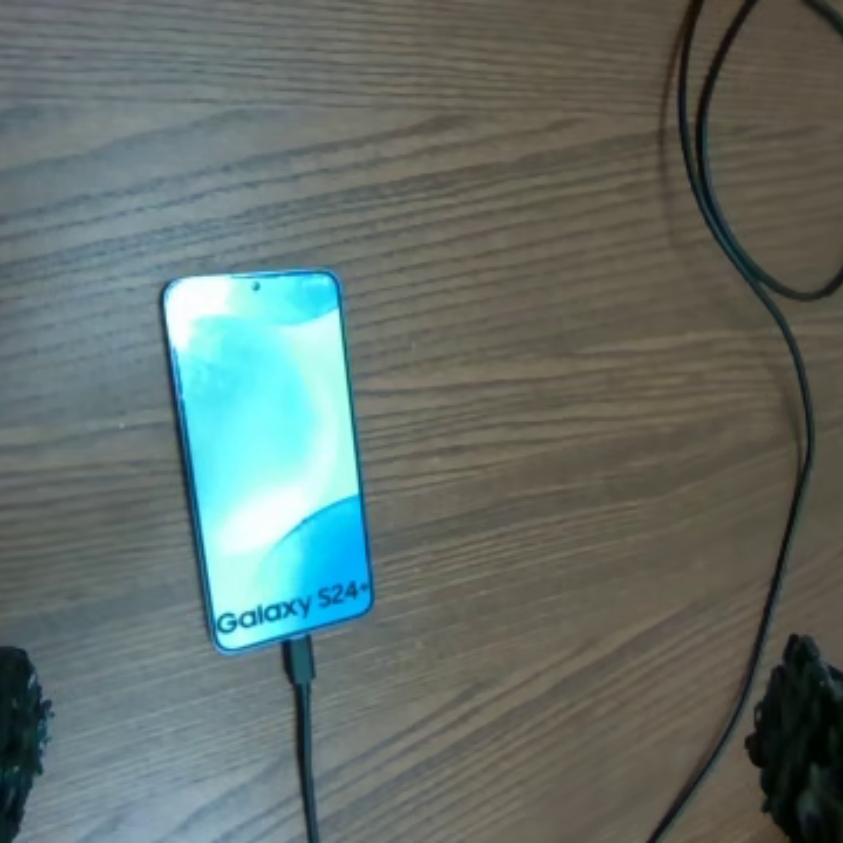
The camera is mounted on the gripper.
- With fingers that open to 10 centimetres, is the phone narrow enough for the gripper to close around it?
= yes
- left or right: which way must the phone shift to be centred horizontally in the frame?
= right
